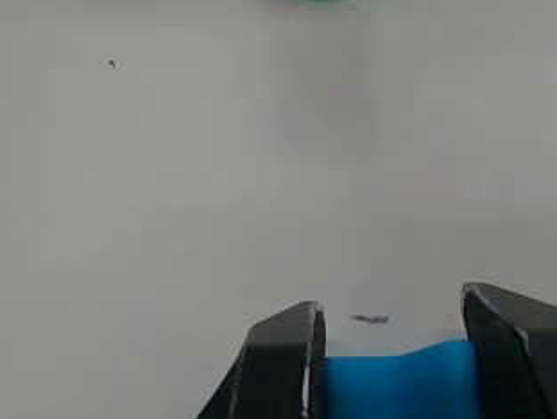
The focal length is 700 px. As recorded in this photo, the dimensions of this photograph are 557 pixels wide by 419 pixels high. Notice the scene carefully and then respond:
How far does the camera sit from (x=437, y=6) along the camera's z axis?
0.139 m

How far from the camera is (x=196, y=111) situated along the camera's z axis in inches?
5.10

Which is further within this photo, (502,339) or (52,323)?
(52,323)

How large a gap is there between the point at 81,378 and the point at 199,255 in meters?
0.027

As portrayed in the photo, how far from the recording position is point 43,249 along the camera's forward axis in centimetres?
11.9

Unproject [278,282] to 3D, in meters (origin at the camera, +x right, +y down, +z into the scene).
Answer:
(0.000, 0.012, 0.115)

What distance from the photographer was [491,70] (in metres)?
0.132

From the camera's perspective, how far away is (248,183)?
0.123m

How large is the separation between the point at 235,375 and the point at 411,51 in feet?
0.265

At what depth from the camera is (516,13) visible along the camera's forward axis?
138 mm

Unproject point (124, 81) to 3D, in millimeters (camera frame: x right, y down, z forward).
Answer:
(-28, -23, 133)

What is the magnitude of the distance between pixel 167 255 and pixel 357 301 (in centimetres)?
3.2

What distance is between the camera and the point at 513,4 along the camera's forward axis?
0.456ft

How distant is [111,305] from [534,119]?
0.267 feet

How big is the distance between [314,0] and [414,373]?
3.25 inches

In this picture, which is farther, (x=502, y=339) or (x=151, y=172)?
(x=151, y=172)

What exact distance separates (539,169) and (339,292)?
0.043 metres

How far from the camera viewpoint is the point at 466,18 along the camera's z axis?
0.137m

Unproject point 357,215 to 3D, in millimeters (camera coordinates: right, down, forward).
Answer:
(13, 1, 120)

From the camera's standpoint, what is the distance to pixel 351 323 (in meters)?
0.111
